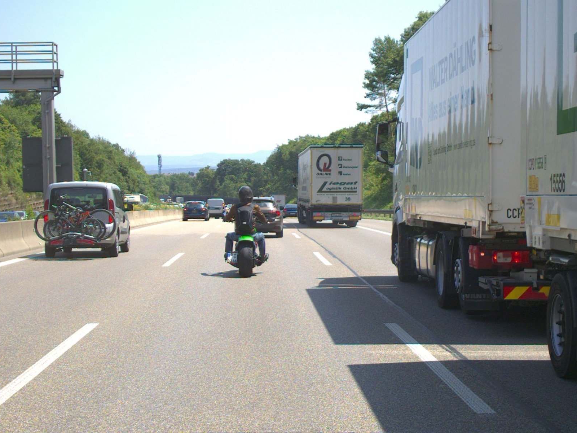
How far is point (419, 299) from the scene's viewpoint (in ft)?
58.8

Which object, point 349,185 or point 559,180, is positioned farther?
point 349,185

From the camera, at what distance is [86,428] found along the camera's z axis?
797 centimetres

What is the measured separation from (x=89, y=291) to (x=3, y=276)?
4.32 meters

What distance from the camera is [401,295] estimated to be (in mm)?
18692

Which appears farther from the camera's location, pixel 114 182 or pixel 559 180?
pixel 114 182

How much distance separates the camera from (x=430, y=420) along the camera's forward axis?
27.4ft

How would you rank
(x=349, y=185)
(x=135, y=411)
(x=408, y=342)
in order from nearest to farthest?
1. (x=135, y=411)
2. (x=408, y=342)
3. (x=349, y=185)

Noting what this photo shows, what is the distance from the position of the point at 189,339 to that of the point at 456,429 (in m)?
5.29

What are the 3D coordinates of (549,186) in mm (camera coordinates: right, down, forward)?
(2230, -259, 10617)

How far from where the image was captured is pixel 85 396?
938 cm

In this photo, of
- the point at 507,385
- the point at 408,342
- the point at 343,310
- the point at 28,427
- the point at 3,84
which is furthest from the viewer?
the point at 3,84

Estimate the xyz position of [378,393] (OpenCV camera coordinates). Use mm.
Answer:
(685, 1338, 9425)

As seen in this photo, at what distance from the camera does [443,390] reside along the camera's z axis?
9795 millimetres

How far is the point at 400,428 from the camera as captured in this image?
317 inches

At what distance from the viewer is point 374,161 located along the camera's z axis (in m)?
58.8

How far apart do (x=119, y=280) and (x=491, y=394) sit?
12.9 meters

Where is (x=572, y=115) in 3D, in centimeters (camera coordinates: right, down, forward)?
(227, -80, 992)

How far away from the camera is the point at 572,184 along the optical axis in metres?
9.89

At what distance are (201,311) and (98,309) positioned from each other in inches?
55.5

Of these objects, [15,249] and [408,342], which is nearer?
[408,342]

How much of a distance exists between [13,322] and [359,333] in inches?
163

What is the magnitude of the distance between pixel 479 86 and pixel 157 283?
8.26 metres
